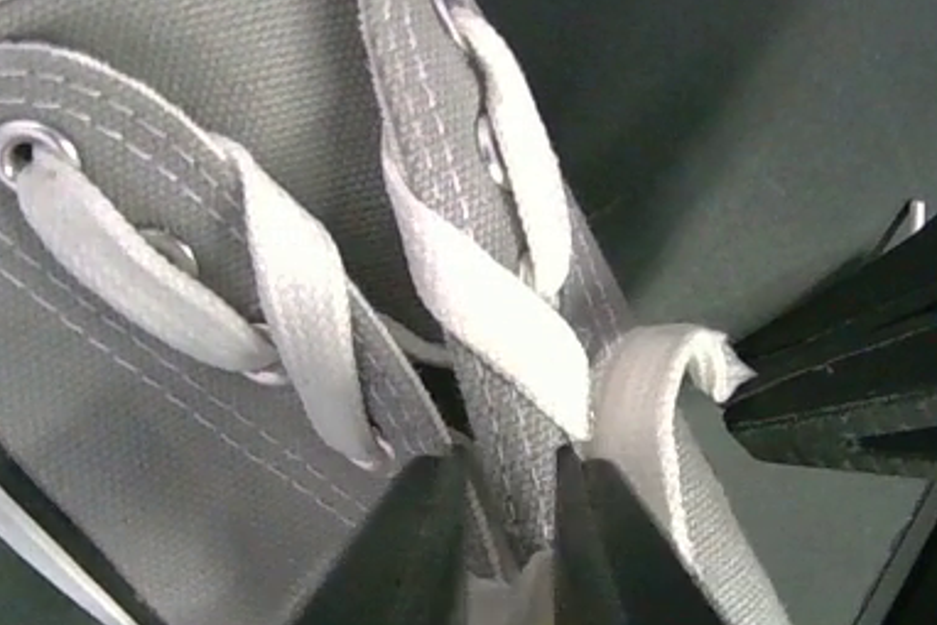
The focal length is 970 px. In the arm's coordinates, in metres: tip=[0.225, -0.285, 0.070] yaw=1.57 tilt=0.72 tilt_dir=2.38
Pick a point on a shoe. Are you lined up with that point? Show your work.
Shoe: pixel (136, 136)
Going straight down, the gripper lands at: (489, 495)
Gap right in the image ≈ -0.034 m
Gap up in the image ≈ 0.036 m
Image right, in the arm's axes = (cos(yaw), sin(yaw)) = (cos(1.57), sin(1.57)) = (0.001, 1.000)
Image up, in the arm's axes = (-sin(yaw), cos(yaw)) = (-1.000, 0.001)
Move = gap right · image right + gap up · image up = -0.034 · (0.001, 1.000) + 0.036 · (-1.000, 0.001) = (-0.036, -0.034) m
New position = tip + move = (0.225, -0.285) + (-0.036, -0.034) = (0.189, -0.319) m
Length of the move = √((-0.036)² + (-0.034)²) = 0.050 m
Lined up (within 0.02 m)? 0.050 ≥ 0.02, so no
